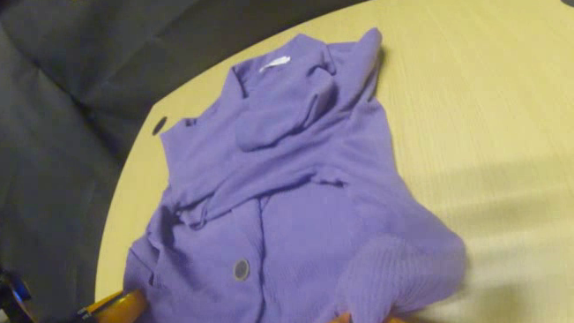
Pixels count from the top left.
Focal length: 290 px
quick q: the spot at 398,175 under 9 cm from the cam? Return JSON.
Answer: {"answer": false}
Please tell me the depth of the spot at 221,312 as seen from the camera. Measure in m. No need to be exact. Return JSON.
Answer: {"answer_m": 0.23}
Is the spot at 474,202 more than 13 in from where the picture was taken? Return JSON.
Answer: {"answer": false}
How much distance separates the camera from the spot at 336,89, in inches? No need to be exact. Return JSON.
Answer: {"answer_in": 11}
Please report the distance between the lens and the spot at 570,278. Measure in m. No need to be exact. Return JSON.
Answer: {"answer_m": 0.09}
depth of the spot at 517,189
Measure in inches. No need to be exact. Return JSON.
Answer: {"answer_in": 6}
